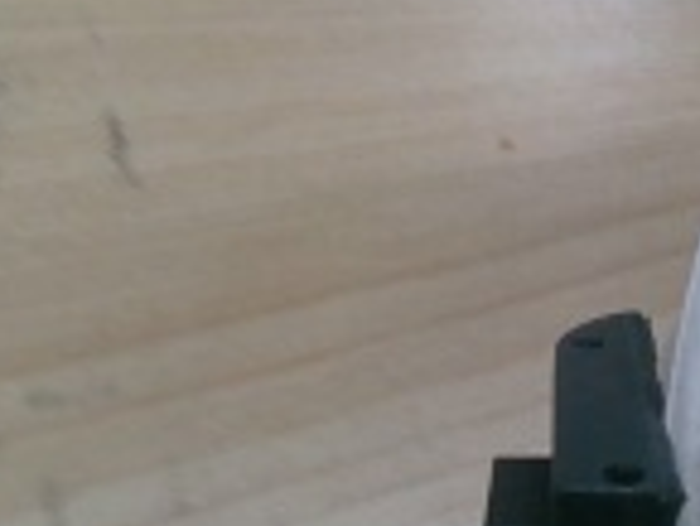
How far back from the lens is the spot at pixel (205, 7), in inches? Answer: 8.9
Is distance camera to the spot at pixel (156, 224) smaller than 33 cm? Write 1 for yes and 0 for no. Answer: 1
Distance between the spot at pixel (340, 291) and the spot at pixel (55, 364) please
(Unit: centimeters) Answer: 4.6
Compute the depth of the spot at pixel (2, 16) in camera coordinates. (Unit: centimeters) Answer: 22.0
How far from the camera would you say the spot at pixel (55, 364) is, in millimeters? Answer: 175
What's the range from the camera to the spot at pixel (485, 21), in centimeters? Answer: 23.2
